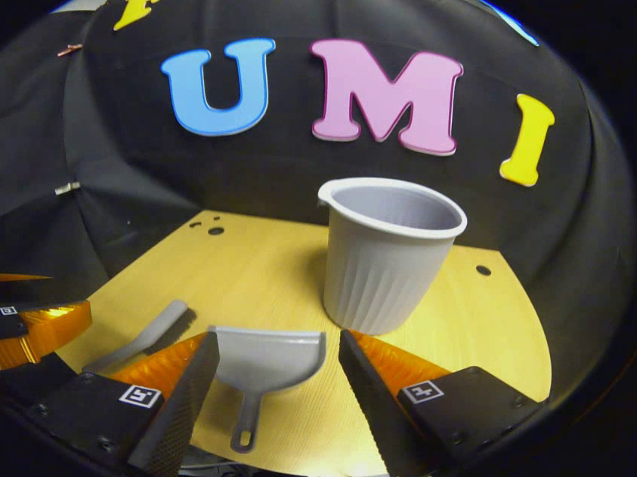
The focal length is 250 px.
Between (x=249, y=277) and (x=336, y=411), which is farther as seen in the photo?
(x=249, y=277)

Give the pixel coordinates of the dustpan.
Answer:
(266, 361)

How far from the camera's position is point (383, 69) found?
14.63 inches

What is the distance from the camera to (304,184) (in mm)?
618

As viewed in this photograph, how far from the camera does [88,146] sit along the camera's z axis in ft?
1.60

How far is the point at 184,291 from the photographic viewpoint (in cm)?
52.1

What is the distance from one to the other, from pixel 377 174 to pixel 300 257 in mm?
316

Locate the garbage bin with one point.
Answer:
[388,259]

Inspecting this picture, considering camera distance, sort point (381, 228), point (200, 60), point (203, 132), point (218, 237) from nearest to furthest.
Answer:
point (381, 228) → point (200, 60) → point (203, 132) → point (218, 237)

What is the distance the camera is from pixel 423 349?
40.0cm

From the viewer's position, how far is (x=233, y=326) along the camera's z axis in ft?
1.46

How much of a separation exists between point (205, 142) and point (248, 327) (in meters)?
0.54

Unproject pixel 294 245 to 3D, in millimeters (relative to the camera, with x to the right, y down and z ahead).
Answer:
(-69, 24, 693)

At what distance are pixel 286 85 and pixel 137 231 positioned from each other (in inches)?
30.54

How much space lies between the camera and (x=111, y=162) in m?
0.57

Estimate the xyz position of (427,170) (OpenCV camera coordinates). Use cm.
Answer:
(26.5, -17.7, 51.4)

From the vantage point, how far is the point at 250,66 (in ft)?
1.32

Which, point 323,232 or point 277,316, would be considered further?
point 323,232

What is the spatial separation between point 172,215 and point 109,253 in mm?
342
